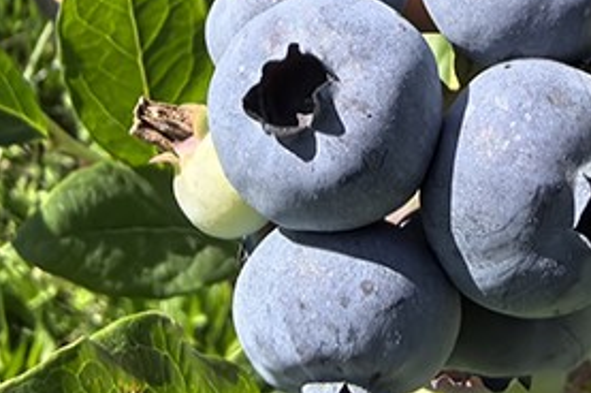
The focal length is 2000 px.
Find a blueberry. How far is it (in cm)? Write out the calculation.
Location: (538, 189)
Edges: (525, 317), (549, 60)
Span in the image = √((549 - 525)² + (317 - 60)²) = 258 px
Actual span ≈ 1.7 cm
Depth = focal length × actual span / span in the image = 2000 × 1.7 / 258 = 13.2 cm
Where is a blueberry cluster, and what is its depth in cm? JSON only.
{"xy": [489, 161], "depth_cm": 13.5}
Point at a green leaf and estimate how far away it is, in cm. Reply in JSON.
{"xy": [129, 33], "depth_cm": 18.4}
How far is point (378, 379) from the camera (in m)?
0.14
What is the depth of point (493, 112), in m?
0.14
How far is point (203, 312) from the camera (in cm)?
31.7
